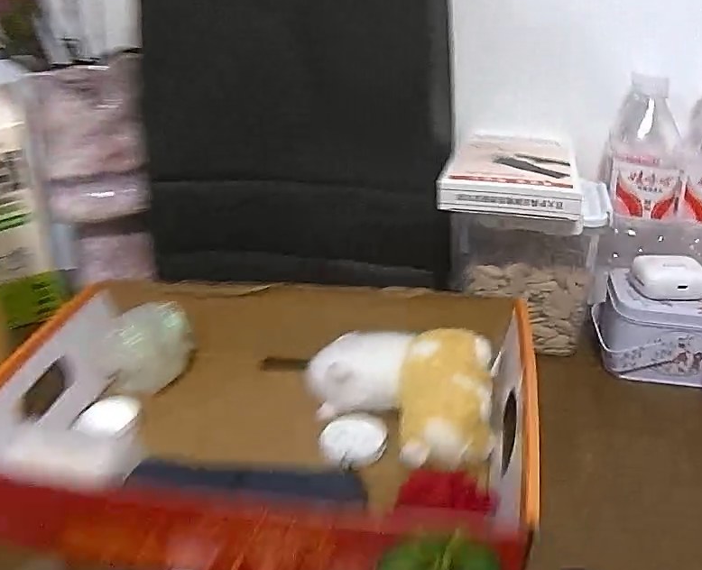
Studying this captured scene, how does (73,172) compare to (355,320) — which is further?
(73,172)

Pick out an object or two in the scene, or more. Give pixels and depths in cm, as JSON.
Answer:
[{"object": "white-and-yellow plush toy", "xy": [409, 374], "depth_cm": 40.8}, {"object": "round white disc", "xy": [352, 437], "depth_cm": 40.5}, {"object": "red rose", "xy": [445, 491], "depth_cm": 32.7}, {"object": "orange cardboard box", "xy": [521, 388], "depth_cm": 35.9}, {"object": "black paper bag", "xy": [296, 99], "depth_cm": 49.1}]

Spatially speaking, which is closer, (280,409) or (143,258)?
(280,409)

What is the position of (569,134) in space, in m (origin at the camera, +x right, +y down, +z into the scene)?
(0.184, -0.134, 0.547)

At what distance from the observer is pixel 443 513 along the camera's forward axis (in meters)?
0.316

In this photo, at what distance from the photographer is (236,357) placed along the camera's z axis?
508 millimetres

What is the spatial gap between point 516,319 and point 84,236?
1.288 feet

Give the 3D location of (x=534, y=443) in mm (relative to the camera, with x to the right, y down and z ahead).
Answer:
(87, 73, 303)

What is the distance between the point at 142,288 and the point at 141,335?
4.8 centimetres

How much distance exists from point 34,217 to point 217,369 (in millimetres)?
237

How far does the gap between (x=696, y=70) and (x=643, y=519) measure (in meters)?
0.366

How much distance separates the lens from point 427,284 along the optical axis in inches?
20.29

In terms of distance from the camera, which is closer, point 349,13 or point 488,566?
point 488,566

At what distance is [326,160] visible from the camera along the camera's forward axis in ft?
1.651

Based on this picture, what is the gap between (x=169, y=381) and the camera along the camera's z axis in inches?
18.76

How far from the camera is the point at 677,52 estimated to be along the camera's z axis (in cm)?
48.7

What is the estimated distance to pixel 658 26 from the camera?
48.5 cm

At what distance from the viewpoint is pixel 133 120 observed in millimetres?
543
